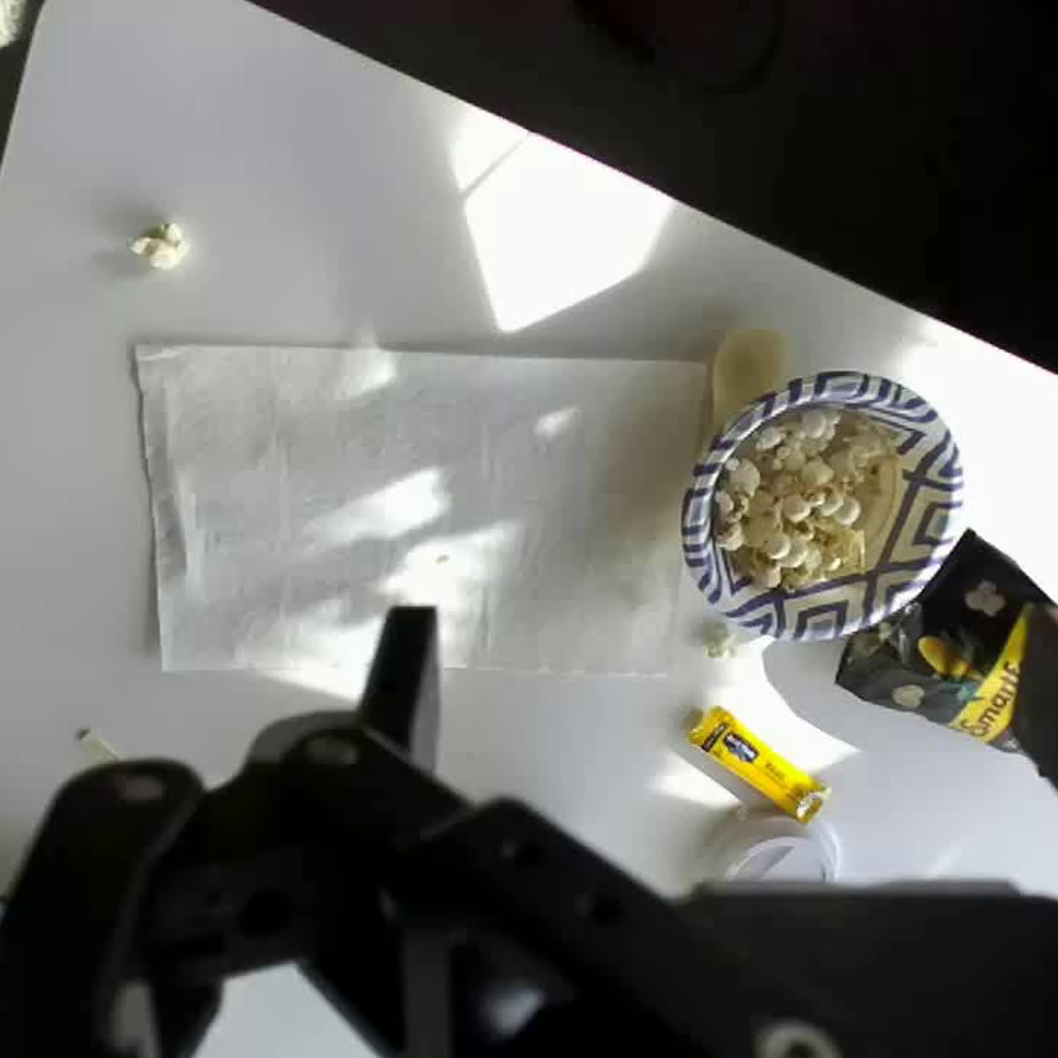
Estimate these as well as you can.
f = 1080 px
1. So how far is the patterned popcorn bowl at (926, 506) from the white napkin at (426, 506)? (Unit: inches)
10.5 in
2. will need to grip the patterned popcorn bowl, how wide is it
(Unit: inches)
6.0 in
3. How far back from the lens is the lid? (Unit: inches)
27.1 in
